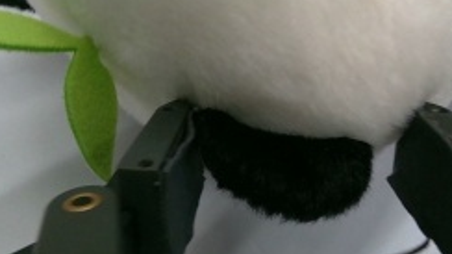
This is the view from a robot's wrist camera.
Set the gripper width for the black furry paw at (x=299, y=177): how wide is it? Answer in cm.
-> 1.9 centimeters
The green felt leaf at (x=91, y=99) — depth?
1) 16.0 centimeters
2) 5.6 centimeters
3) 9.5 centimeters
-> 3
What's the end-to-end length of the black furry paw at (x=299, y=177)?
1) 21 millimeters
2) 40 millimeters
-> 2
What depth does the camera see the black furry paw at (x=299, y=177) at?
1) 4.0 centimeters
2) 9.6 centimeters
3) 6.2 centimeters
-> 2
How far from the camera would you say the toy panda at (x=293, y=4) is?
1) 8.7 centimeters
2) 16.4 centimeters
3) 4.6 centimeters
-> 1
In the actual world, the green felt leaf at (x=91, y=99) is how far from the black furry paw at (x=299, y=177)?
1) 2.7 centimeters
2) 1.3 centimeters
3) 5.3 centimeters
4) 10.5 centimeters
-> 3
